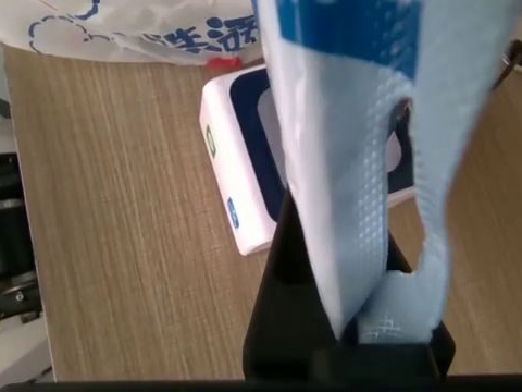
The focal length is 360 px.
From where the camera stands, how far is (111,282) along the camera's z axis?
19.9cm

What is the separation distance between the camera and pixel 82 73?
22.5 centimetres

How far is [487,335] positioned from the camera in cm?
21.5

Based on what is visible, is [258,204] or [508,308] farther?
[508,308]

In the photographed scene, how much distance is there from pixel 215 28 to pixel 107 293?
0.158m

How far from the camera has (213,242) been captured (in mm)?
210

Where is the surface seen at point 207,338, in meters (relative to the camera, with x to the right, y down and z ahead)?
(-0.028, 0.078, 0.197)

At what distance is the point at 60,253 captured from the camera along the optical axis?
0.199 metres

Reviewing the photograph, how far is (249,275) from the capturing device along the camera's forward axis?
0.208m

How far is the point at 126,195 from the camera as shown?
0.211 metres

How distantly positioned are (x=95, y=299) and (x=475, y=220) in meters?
0.244

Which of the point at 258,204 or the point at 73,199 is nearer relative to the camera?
the point at 258,204

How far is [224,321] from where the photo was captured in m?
0.200

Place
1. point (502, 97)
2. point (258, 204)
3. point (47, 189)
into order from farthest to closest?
1. point (502, 97)
2. point (47, 189)
3. point (258, 204)

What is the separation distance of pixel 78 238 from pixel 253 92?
12.4 centimetres

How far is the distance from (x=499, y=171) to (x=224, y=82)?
0.689 ft

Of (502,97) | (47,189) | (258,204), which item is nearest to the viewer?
(258,204)

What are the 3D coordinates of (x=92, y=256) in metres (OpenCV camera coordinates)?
(-0.091, 0.033, 0.201)

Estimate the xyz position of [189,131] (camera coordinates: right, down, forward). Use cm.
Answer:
(-4.3, -4.0, 22.4)

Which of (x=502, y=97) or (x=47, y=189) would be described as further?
(x=502, y=97)

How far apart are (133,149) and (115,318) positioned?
0.314 ft

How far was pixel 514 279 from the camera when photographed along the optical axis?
0.227m

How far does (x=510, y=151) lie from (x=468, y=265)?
9.9cm
